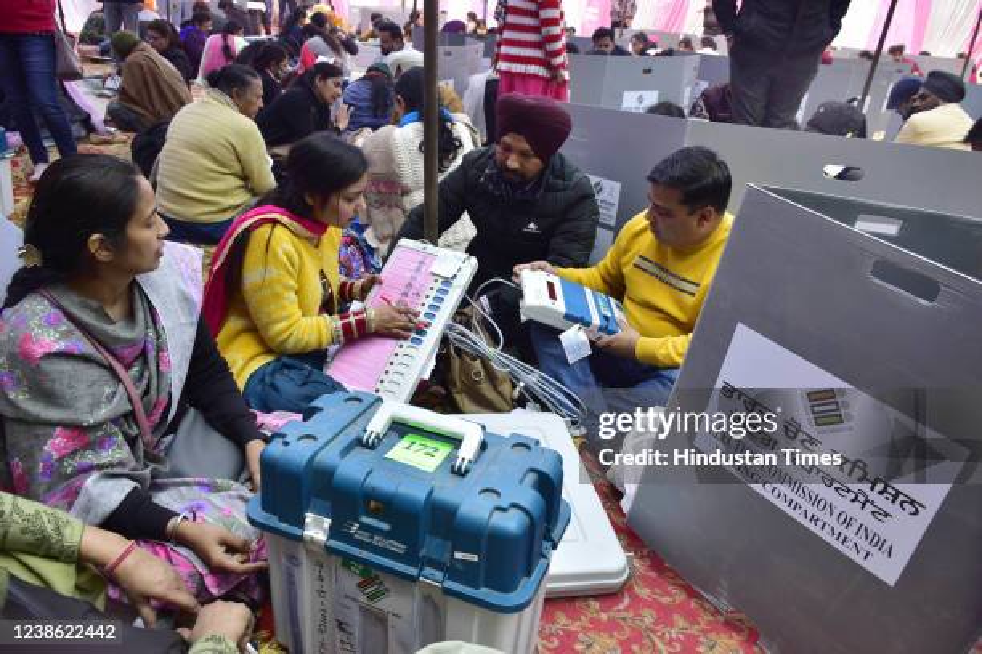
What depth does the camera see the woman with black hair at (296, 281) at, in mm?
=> 1914 millimeters
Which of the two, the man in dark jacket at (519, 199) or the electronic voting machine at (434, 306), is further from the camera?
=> the man in dark jacket
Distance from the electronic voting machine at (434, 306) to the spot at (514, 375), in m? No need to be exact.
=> 0.28 meters
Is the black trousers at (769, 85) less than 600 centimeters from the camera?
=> yes
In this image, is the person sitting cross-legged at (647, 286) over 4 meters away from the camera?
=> no
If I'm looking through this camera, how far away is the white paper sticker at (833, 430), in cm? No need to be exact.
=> 131 centimeters
